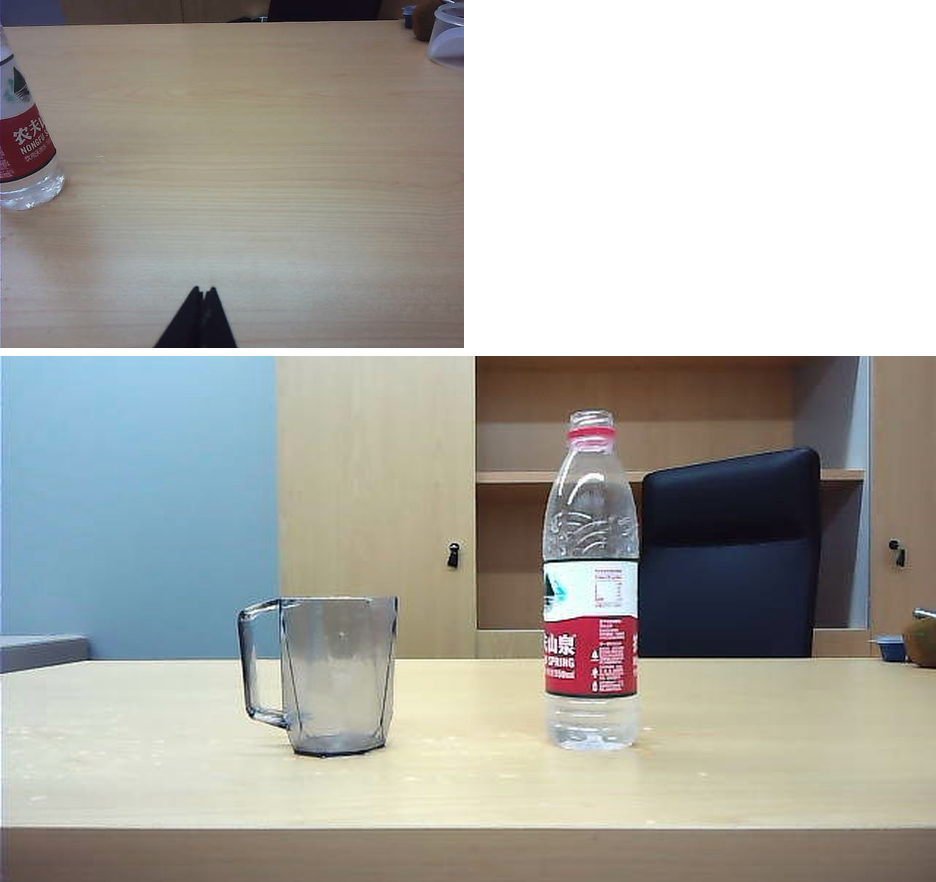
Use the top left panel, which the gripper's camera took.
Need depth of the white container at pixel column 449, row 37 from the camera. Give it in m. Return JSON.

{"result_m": 0.551}

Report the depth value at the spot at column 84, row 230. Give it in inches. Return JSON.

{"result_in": 10.9}

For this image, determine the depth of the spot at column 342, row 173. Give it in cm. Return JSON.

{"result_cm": 33.4}

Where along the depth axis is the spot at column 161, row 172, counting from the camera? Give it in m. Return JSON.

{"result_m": 0.340}

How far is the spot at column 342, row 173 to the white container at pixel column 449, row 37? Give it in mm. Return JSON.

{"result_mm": 400}

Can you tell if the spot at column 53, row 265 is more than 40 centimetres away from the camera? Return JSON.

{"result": false}

